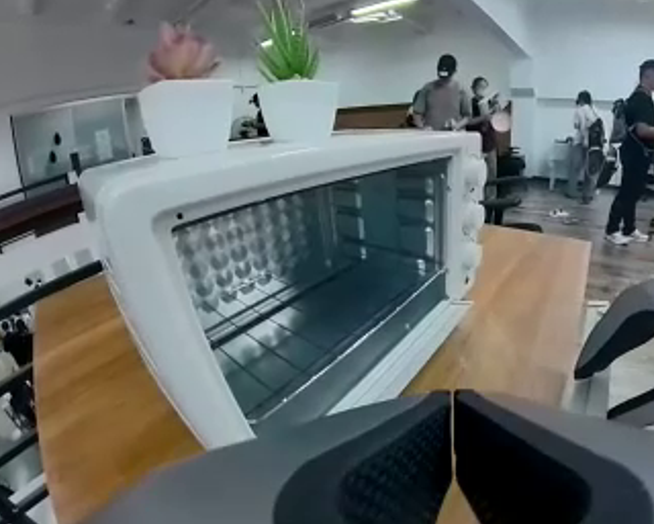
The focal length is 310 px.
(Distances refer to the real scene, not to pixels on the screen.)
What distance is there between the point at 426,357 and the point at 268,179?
0.909ft

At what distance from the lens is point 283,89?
22.8cm

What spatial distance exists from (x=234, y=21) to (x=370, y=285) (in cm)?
620.7

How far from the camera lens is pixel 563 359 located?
302 millimetres

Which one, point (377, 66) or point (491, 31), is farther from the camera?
point (377, 66)

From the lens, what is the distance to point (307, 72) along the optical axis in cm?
23.7

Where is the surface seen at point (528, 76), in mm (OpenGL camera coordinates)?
(2860, 2918, -3530)

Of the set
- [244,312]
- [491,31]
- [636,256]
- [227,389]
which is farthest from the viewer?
[491,31]

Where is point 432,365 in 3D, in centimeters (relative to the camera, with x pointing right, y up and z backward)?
(12.4, -13.2, -36.2)

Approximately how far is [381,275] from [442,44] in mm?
5280

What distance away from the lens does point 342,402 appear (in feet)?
1.007

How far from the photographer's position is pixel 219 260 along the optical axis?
0.443 meters

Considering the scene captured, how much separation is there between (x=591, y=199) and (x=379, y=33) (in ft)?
14.880

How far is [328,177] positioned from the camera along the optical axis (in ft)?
0.726

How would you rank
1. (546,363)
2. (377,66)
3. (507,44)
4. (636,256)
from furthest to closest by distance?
(377,66) → (507,44) → (636,256) → (546,363)

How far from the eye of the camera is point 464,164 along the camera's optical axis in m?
0.352

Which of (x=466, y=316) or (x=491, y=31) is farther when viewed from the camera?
(x=491, y=31)

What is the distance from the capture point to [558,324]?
35.8cm

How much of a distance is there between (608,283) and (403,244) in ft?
6.441

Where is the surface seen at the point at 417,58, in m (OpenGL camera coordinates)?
(1.293, 3.440, -4.438)

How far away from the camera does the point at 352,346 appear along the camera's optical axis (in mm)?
312

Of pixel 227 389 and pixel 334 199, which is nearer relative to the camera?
pixel 227 389

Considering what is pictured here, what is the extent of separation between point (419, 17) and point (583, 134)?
3.266 meters
